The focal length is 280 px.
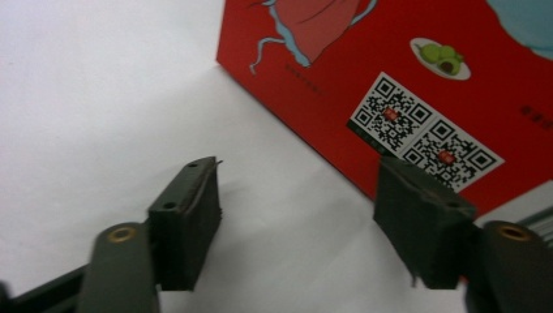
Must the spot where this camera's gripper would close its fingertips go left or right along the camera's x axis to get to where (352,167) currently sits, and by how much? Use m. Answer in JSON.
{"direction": "right", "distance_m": 0.022}

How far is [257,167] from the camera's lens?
0.119 meters

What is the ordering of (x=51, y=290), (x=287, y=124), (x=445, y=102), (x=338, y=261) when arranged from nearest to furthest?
(x=51, y=290) → (x=445, y=102) → (x=338, y=261) → (x=287, y=124)

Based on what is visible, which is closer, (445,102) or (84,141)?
(445,102)

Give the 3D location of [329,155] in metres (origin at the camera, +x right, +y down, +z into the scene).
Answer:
(0.022, 0.000, 0.121)

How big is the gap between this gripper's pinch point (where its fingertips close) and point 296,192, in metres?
0.007

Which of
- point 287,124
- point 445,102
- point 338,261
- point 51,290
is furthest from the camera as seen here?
point 287,124

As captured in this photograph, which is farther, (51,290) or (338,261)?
(338,261)

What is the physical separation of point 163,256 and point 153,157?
2.36 inches

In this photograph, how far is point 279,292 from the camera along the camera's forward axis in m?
0.096

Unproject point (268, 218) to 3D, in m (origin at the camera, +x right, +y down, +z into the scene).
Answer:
(-0.003, 0.024, 0.108)

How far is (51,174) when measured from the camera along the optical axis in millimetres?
105

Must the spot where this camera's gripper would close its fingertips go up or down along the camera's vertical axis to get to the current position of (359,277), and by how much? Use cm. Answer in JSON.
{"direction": "down", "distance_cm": 3.6}

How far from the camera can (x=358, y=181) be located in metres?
0.117

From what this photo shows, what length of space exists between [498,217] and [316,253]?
81mm

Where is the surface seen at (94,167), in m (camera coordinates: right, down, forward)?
(-0.071, 0.004, 0.109)

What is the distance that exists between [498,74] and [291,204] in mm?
76

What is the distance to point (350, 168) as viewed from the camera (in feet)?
0.384

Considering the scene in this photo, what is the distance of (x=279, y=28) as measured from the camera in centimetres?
10.6

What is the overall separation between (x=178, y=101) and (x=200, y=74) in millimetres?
19

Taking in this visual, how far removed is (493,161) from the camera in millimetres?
82

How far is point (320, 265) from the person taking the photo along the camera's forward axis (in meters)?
0.103

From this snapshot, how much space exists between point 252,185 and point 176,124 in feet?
0.143

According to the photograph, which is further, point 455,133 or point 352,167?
point 352,167

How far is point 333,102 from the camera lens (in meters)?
0.093

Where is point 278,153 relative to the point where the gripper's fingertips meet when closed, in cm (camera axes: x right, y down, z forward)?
(-0.9, -0.9, 1.0)

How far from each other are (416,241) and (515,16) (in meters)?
0.058
